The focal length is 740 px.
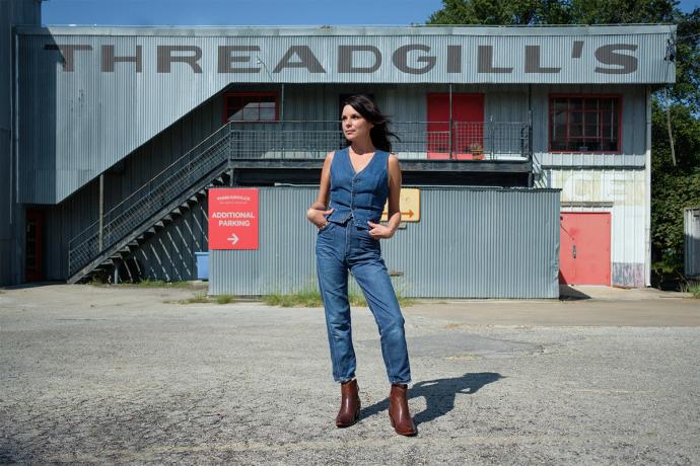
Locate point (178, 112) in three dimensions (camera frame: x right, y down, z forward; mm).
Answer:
(-5174, -3617, 22359)

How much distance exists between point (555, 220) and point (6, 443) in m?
14.9

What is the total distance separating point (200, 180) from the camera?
2178 centimetres

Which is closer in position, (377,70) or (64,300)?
(64,300)

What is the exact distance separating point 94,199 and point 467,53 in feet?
41.9

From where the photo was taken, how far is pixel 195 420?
4.14 metres

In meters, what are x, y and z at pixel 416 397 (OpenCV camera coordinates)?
(0.43, 1.07, 4.82)

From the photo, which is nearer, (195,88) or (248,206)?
(248,206)

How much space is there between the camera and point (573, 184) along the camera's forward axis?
23.6m

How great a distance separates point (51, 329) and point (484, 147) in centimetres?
1690

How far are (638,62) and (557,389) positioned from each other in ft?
65.3

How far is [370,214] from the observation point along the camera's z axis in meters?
4.20

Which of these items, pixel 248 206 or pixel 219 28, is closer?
pixel 248 206

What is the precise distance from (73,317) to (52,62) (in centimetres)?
1301

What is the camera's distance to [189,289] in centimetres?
2067

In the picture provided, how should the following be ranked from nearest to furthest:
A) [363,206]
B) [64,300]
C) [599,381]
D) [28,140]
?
[363,206] < [599,381] < [64,300] < [28,140]

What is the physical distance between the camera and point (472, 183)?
73.6 ft

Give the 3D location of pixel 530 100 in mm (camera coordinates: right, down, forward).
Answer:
(5718, -4204, 23594)

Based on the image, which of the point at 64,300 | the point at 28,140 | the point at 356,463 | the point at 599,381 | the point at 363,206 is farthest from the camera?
the point at 28,140

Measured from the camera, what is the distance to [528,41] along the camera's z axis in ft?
74.0

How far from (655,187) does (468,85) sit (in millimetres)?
8071

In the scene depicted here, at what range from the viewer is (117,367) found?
20.1ft

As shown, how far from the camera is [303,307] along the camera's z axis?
13.9m
